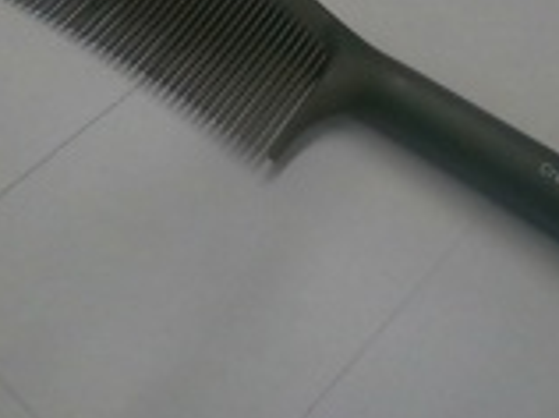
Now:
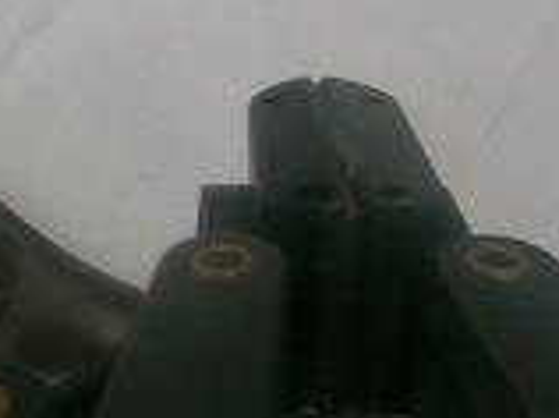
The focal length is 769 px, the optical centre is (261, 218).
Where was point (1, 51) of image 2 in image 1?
out of view
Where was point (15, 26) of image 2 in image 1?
out of view
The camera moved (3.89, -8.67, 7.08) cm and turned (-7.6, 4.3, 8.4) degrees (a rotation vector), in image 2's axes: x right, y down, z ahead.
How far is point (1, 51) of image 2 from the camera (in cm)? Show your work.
Match in image 1: out of view, so can't triangulate
Depth ≈ 15.6 cm
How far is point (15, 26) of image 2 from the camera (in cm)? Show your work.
Match in image 1: out of view, so can't triangulate
Depth ≈ 15.8 cm
